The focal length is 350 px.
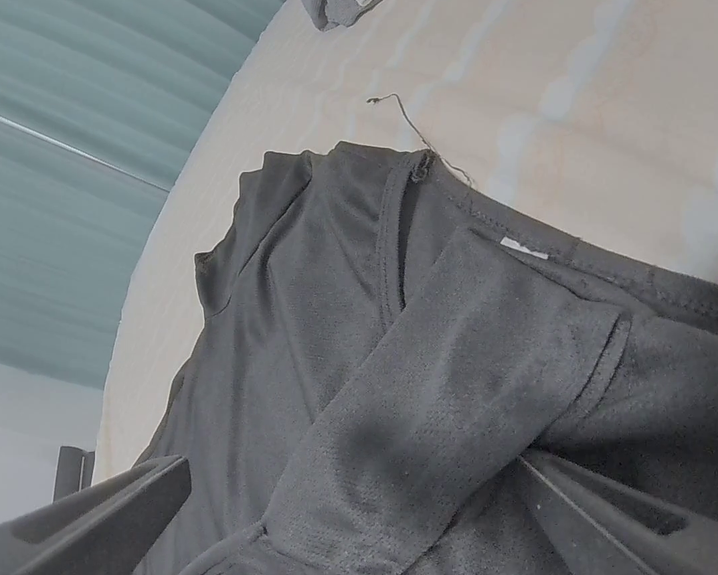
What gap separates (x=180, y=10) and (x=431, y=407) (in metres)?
1.661

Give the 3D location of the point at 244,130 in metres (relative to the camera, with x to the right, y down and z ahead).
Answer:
(-0.186, -0.258, 0.520)

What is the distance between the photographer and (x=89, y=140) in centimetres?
121.2

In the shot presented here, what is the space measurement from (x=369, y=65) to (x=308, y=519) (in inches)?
12.01

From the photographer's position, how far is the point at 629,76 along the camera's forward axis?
10.0 cm

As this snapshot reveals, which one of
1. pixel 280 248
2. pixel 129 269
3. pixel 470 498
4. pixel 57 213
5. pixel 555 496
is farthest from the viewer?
pixel 129 269

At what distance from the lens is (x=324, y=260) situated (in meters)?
0.192

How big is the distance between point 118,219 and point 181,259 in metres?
1.299

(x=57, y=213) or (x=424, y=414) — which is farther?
(x=57, y=213)

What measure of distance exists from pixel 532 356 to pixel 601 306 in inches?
0.94

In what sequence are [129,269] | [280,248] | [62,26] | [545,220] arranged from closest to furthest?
[545,220], [280,248], [62,26], [129,269]

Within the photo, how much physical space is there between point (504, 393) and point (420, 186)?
101 millimetres

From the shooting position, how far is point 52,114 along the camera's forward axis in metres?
1.080

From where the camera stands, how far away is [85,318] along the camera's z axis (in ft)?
5.708

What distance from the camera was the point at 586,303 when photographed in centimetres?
9.0

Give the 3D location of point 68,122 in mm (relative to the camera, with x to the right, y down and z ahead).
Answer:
(-1267, -731, 1130)

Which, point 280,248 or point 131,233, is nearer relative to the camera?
point 280,248

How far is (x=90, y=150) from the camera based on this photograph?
4.058 ft

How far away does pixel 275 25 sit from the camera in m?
0.792

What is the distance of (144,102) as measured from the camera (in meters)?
1.215

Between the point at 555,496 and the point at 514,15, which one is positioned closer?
the point at 555,496

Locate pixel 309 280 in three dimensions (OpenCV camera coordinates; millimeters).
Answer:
(-28, -4, 195)

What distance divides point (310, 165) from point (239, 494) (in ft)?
0.741
